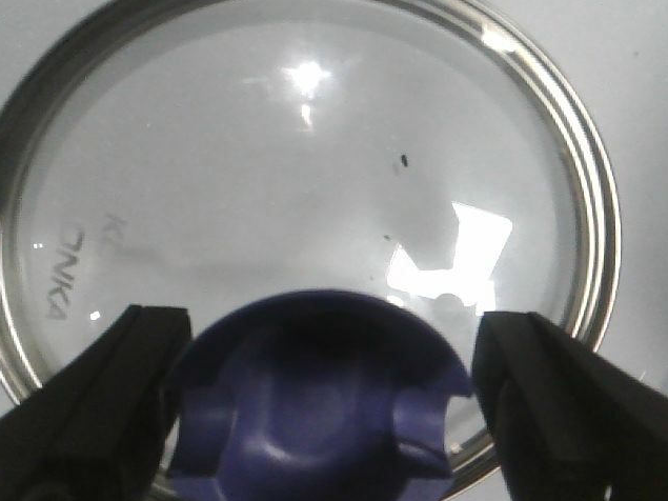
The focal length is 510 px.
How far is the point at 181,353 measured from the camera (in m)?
0.090

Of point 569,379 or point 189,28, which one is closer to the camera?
point 569,379

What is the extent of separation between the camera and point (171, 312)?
0.100m

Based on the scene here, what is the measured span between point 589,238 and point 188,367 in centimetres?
11.6

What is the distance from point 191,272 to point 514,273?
0.307ft

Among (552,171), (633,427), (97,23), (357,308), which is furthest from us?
(552,171)

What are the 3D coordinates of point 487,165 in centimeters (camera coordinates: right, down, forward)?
(4.2, -2.3, 13.9)

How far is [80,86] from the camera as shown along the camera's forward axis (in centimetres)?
12.3

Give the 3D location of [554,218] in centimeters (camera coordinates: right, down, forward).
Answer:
(6.3, -0.9, 14.7)

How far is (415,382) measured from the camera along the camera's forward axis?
4.01 inches

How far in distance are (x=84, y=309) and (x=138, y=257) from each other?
23mm

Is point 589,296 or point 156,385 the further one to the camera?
point 589,296

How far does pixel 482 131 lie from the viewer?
13.5 centimetres

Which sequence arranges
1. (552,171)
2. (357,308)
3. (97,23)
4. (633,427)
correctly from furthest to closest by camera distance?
(552,171)
(97,23)
(357,308)
(633,427)

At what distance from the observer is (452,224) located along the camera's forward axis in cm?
14.5

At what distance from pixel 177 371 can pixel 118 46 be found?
0.078 m

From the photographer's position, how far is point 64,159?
0.130 metres

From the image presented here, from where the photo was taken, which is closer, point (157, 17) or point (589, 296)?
point (157, 17)

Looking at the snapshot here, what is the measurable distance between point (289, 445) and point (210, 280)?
0.055 metres

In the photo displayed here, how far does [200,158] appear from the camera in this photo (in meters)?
0.132

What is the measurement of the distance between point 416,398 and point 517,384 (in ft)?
0.076

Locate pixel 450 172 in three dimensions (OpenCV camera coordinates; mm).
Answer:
(32, -21, 139)

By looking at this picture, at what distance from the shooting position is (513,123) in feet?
0.444
